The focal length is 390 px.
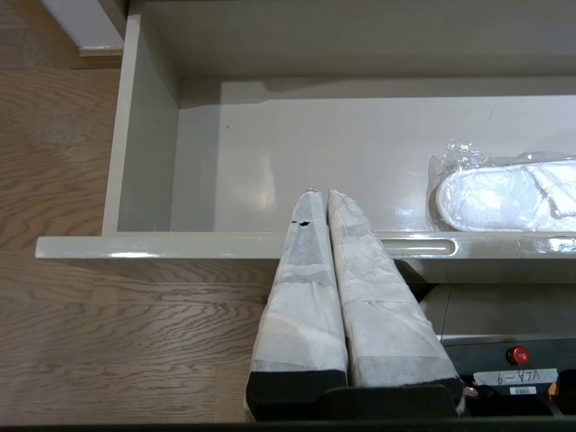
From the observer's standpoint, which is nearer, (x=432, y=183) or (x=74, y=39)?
(x=432, y=183)

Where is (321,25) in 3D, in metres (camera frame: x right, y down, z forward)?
(0.041, -0.231, 0.477)

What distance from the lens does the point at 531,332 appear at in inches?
24.63

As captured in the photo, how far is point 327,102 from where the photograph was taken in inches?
23.18

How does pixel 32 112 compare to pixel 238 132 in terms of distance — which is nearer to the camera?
pixel 238 132

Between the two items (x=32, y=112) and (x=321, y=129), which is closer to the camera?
(x=321, y=129)

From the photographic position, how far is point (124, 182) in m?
0.404

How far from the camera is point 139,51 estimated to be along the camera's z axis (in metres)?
0.445

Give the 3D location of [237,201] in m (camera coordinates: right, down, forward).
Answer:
(-0.070, -0.020, 0.553)

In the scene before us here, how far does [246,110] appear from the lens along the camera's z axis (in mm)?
591

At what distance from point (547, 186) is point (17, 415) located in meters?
1.122

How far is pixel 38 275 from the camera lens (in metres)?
0.946

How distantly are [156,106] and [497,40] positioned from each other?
44.3cm

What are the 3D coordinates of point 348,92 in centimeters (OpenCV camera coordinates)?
(9.2, -18.6, 59.2)

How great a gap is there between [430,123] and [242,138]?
0.276m

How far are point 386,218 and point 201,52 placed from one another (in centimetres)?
33.8

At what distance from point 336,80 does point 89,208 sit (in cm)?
71.8

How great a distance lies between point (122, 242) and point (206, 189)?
0.245 metres

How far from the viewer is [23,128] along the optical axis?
3.476 ft

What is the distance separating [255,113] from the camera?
0.589 metres

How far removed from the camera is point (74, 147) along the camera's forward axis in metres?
1.038
